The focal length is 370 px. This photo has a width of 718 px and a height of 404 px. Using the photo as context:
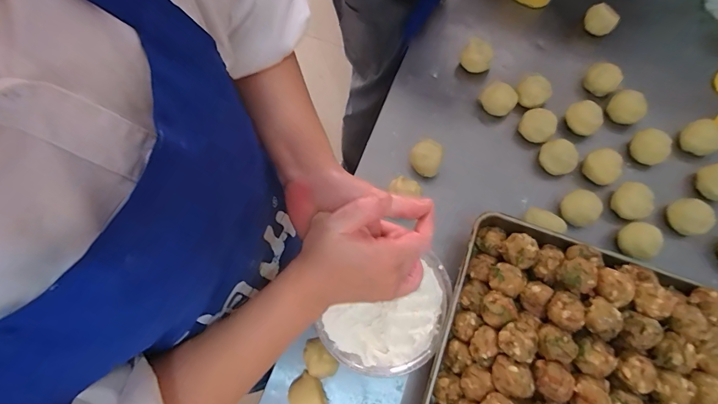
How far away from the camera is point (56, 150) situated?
0.16 metres

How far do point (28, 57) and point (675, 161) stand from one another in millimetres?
827

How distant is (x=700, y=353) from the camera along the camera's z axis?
1.425 ft

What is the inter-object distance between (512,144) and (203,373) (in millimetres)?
580

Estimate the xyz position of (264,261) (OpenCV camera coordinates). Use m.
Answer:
(-0.099, 0.063, 0.390)

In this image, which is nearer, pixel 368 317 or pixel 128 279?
pixel 128 279

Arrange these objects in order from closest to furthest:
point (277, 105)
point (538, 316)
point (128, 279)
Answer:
point (128, 279) → point (277, 105) → point (538, 316)

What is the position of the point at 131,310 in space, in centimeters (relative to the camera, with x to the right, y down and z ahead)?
(-12.1, 5.8, 19.8)

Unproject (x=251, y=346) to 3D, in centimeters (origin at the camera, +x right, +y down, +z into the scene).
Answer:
(-9.1, 12.3, 31.6)

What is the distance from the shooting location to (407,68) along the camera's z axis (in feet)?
2.35

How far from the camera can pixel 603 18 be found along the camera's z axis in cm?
66.2

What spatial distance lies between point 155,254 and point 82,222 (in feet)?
0.12

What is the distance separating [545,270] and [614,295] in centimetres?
7.9

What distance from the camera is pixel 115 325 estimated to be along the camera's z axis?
194 millimetres

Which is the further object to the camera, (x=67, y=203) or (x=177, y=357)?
(x=177, y=357)

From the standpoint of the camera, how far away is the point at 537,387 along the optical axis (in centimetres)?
41.9

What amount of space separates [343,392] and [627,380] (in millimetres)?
352

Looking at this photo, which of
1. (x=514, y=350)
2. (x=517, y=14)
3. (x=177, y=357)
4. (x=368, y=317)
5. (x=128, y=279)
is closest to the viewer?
(x=128, y=279)

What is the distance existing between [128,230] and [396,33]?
0.66 m

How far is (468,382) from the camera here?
1.460 ft

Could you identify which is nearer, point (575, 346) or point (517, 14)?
point (575, 346)

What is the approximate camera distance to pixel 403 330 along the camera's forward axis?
0.51m

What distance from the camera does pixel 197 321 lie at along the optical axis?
0.32m
